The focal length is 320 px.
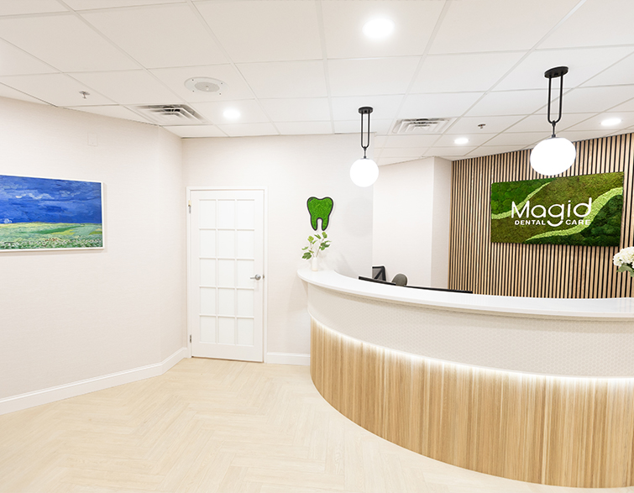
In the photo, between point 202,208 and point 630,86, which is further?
point 202,208

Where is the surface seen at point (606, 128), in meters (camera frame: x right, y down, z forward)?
(3.24, -1.33, 3.57)

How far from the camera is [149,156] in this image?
3605 millimetres

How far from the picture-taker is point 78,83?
256cm

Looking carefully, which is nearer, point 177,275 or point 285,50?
point 285,50

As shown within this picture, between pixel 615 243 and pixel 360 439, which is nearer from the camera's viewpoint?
pixel 360 439

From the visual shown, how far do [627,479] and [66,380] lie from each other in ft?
15.5

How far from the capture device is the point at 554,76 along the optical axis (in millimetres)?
2328

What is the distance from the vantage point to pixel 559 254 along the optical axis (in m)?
4.40

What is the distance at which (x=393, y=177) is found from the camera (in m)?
5.69

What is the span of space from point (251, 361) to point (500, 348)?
299 cm

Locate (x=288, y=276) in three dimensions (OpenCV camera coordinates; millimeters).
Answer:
(-358, 379, 4000)

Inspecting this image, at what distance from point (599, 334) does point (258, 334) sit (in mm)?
3331

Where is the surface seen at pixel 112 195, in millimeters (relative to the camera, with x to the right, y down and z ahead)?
(-2188, -549, 3424)

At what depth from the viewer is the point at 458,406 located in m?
2.29

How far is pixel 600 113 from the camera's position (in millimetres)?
3115

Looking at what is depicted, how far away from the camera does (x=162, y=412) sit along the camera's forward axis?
295 centimetres

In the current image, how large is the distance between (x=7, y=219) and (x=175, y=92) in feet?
6.28

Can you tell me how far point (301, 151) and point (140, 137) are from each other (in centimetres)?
181

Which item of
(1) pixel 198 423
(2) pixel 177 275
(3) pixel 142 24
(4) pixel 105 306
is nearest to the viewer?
(3) pixel 142 24

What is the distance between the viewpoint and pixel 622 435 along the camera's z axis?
210cm

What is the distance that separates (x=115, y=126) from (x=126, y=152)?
0.28 meters

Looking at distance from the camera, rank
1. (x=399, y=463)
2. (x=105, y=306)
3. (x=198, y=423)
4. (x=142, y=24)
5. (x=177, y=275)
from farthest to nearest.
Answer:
1. (x=177, y=275)
2. (x=105, y=306)
3. (x=198, y=423)
4. (x=399, y=463)
5. (x=142, y=24)
